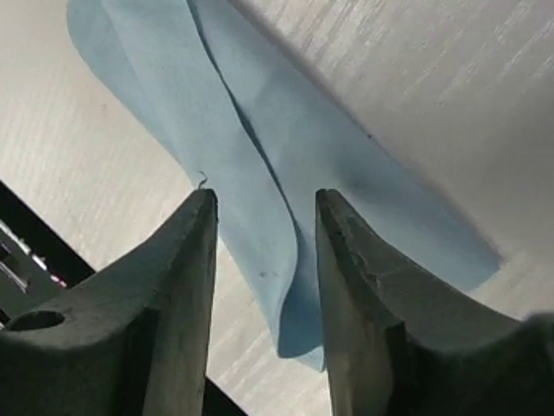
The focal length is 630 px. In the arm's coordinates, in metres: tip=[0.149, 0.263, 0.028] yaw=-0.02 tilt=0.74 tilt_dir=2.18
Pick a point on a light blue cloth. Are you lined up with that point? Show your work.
Light blue cloth: pixel (244, 120)
Where the gripper would land, going straight down: (293, 179)
Error right in the image ≈ -0.012 m
Error up in the image ≈ 0.015 m
Image right, in the arm's axes = (cos(yaw), sin(yaw)) = (cos(-0.02), sin(-0.02)) = (1.000, -0.020)
Image up, in the arm's axes = (-sin(yaw), cos(yaw)) = (0.020, 1.000)
Move = error right × image right + error up × image up = -0.012 × (1.000, -0.020) + 0.015 × (0.020, 1.000) = (-0.012, 0.015) m
Goal = tip + move = (0.149, 0.263) + (-0.012, 0.015) = (0.137, 0.278) m
Length of the move = √((-0.012)² + 0.015²) = 0.019 m
Lined up (within 0.02 m)? 0.019 < 0.02, so yes
